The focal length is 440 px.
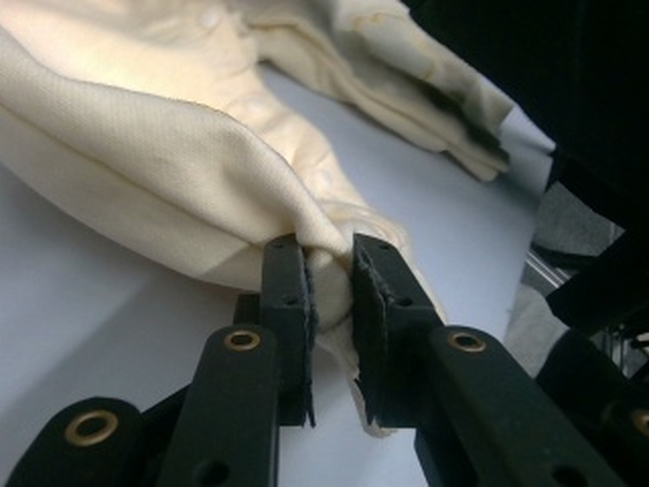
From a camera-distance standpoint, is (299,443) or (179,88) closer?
(299,443)

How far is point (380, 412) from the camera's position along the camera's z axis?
0.080m

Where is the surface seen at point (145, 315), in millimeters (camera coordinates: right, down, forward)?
(-58, 23, 137)

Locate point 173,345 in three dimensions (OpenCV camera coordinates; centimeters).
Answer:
(-4.8, 3.3, 13.6)

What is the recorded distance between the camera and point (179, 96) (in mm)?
172

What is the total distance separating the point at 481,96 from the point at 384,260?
8.77 inches

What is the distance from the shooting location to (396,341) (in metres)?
0.076

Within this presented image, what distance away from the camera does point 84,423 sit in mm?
54

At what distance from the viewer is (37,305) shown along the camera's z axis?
0.401 feet

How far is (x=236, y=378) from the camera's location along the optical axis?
0.060m

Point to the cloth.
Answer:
[112, 153]

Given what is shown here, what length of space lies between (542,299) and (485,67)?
0.654 ft

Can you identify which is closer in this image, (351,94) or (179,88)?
(179,88)

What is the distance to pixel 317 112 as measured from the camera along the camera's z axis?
0.750 ft

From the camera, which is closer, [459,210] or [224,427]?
[224,427]

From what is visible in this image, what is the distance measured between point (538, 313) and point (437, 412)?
1.050 ft

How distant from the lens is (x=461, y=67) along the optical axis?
0.272m
